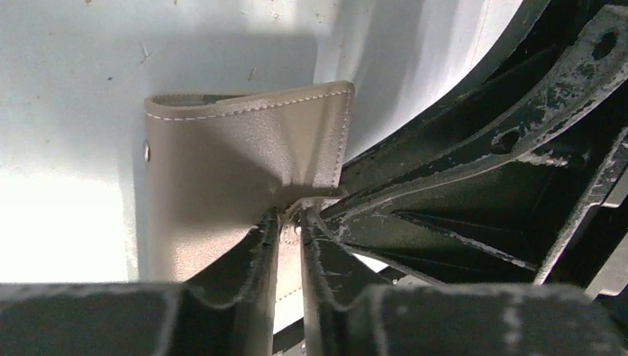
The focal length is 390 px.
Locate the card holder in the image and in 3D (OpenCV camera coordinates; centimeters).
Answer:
(241, 159), at (-2.4, -0.6, 12.7)

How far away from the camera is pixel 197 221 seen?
0.129 meters

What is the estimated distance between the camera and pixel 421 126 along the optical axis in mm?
160

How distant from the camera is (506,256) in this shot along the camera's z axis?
0.135 metres

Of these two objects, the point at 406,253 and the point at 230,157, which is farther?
the point at 406,253

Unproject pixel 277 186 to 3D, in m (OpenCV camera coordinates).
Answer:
(-0.014, 0.003, 0.143)

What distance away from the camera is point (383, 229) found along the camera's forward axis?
151 millimetres

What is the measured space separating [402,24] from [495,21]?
0.074 m

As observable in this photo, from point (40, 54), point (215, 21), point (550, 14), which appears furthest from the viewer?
point (550, 14)

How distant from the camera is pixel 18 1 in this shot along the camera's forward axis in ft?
0.270

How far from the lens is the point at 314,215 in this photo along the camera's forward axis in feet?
0.445

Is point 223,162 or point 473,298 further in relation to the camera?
point 223,162

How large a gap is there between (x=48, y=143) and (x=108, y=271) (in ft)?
0.176

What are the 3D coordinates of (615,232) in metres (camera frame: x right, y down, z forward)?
(0.090, 0.016, 0.121)

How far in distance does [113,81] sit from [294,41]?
0.201ft

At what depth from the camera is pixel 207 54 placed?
4.59 inches

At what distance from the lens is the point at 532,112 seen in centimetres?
11.4

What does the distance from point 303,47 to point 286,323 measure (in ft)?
0.529
